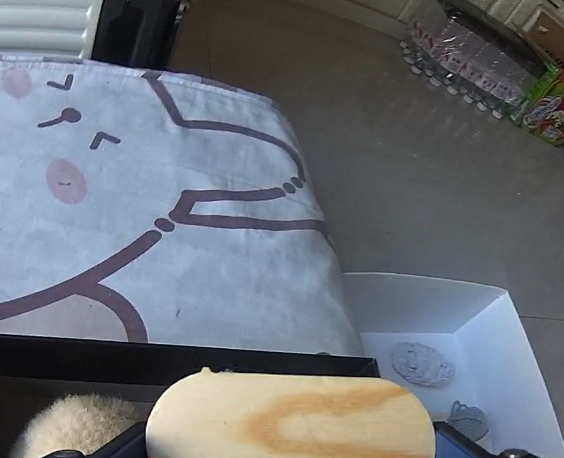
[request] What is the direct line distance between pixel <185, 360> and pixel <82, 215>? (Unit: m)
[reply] 0.152
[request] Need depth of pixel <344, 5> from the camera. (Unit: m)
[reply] 1.255
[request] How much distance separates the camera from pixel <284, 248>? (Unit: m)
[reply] 0.347
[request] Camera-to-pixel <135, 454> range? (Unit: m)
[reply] 0.110
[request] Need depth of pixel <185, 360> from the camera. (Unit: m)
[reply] 0.203
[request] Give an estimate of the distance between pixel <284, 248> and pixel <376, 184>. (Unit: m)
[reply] 0.473
